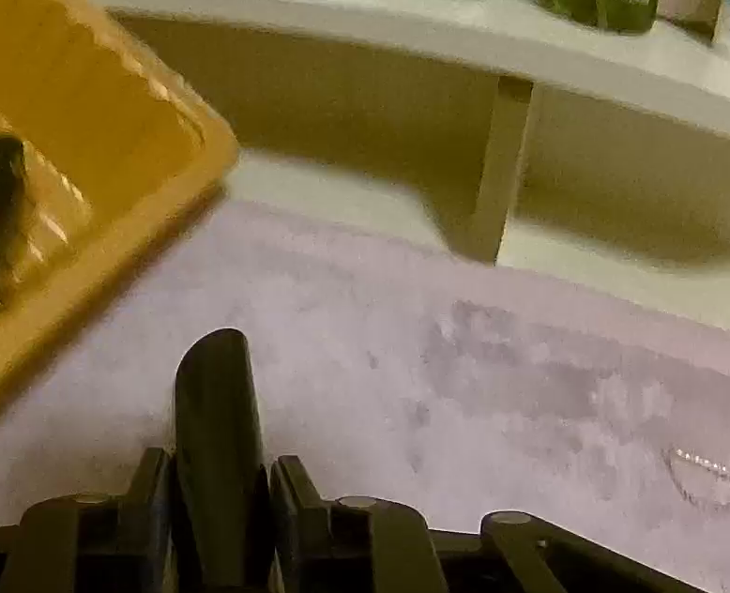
Estimate depth: pixel (603, 304). I need it in cm. Answer in JSON. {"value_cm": 26.7}
Tell me: pixel (161, 313) or pixel (417, 65), which is nearer the camera? Answer in JSON. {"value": "pixel (161, 313)"}
Where along the depth axis is pixel (479, 225), counting from the camera? I need it in cm. Answer in JSON. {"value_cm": 27.2}
Pixel (519, 373) is how far from the camera? I need it in cm. Answer in JSON. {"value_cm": 23.5}
how far away is pixel (570, 357) from the camera in this shot
I need it in cm. Answer in JSON. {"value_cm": 24.3}
Range to pixel (426, 487)? I need it in cm. Answer in JSON. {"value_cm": 19.6}
